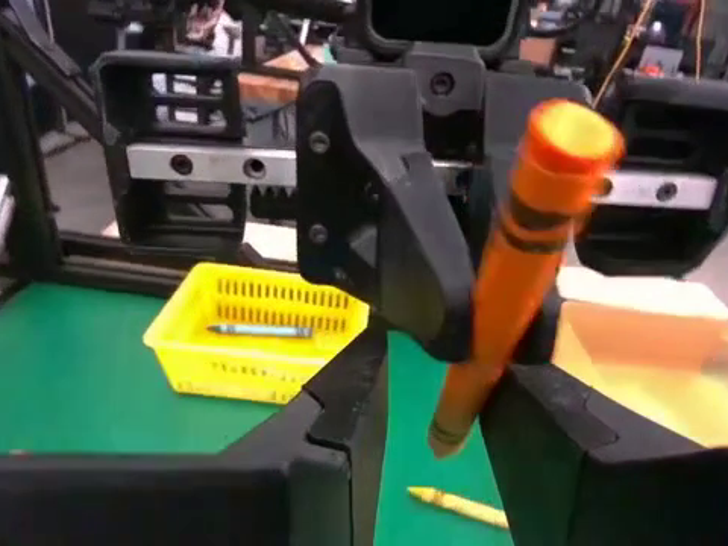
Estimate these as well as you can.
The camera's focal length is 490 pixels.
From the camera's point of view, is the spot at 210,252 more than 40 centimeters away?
no
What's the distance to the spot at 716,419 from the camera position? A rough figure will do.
around 41 centimeters
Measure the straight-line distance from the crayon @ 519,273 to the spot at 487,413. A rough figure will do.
around 4 centimeters
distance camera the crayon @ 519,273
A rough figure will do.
around 6 centimeters
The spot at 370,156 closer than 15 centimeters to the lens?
yes
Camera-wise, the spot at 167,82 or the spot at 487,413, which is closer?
the spot at 487,413
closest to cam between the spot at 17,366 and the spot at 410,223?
the spot at 410,223
